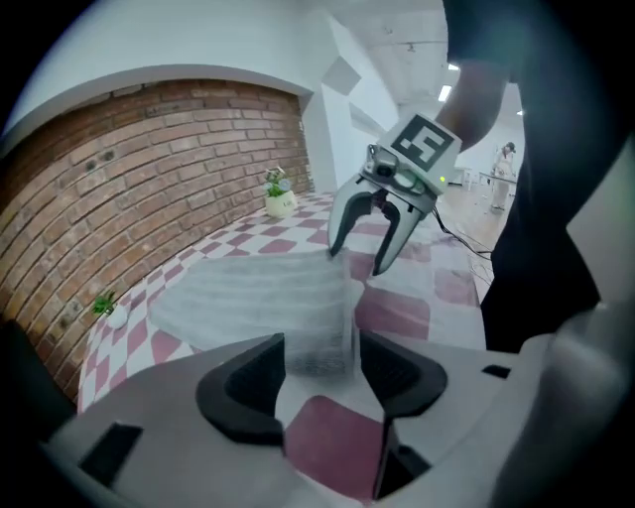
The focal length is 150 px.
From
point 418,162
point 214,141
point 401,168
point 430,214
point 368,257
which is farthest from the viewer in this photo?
point 214,141

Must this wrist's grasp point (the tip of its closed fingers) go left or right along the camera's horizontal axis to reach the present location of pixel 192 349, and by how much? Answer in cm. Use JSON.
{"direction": "left", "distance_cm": 17.7}

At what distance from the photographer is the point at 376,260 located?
179 mm

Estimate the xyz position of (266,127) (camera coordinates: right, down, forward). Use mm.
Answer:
(-297, -713, 644)

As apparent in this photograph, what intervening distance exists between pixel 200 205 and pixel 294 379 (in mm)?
684

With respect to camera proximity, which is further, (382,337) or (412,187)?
(412,187)

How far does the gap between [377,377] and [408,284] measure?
0.139 m

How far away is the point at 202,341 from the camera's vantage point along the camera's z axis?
144 millimetres

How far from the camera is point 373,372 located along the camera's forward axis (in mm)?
90

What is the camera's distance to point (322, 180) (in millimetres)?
1021

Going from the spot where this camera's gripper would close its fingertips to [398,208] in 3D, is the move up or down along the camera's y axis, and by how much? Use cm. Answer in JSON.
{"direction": "up", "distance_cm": 11.2}

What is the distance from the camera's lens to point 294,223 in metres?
0.453

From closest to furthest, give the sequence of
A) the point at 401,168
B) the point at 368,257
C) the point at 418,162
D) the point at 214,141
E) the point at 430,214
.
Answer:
the point at 418,162
the point at 401,168
the point at 368,257
the point at 430,214
the point at 214,141

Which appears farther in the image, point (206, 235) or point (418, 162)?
point (206, 235)

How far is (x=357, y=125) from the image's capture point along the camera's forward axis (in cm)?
149.9

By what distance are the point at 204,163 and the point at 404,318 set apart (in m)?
0.796

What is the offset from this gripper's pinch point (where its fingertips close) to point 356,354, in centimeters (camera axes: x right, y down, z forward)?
(2.9, 4.8, 2.6)

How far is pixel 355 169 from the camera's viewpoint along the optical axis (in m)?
1.180

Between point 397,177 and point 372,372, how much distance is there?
0.199 metres

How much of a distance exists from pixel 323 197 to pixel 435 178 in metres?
0.620

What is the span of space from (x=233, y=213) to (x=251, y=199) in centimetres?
12.3

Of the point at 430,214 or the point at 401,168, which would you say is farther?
the point at 430,214

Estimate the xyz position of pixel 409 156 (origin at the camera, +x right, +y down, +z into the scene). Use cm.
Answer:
(9.6, -10.9, 13.0)

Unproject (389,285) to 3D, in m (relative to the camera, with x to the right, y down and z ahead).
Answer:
(0.095, 0.039, 0.192)

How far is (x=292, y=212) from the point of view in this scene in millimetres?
566

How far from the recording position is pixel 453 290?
15.9cm

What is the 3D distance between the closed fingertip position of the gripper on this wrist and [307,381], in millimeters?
65
